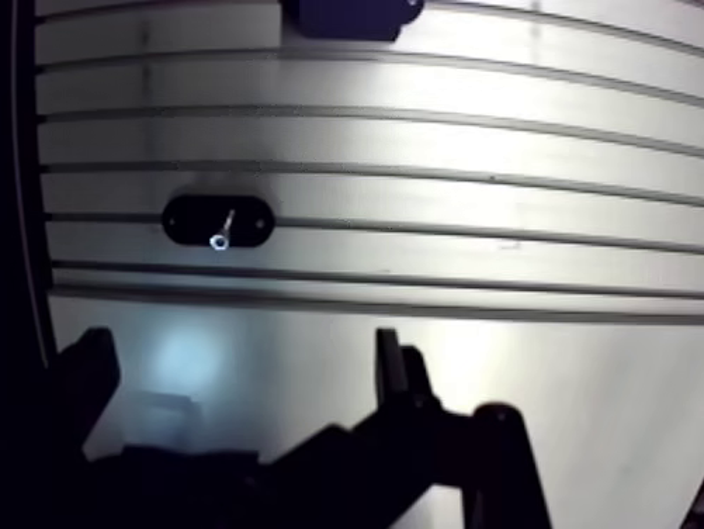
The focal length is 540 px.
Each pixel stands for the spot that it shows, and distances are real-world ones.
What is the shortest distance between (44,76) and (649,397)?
716 millimetres

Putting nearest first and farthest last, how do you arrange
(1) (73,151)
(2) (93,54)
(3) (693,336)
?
(2) (93,54) < (1) (73,151) < (3) (693,336)

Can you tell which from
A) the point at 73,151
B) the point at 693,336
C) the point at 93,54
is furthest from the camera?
the point at 693,336

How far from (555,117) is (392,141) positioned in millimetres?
149

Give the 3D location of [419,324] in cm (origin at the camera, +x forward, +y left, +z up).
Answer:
(50.2, -6.3, -5.6)

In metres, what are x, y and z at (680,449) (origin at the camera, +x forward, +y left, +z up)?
(0.542, -0.405, -0.223)

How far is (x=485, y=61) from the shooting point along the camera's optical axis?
0.436 meters

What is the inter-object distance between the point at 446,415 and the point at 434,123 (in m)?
0.368

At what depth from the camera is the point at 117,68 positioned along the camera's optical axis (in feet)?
1.439

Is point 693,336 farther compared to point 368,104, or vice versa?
point 693,336

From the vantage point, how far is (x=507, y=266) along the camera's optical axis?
49.0cm

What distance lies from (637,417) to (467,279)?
0.874 feet

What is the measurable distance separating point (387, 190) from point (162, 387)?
12.05 inches

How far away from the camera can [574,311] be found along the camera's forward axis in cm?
50.4

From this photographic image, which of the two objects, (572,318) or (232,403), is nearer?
(572,318)

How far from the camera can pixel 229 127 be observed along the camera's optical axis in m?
0.456

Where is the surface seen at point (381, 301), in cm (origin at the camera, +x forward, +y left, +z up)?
(51.0, -2.8, -3.5)

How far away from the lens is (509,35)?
16.69 inches

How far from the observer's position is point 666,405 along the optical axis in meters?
0.523

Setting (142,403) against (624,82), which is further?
(142,403)

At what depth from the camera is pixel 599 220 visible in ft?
1.551

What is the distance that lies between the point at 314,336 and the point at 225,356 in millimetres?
92

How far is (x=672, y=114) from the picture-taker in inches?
17.22
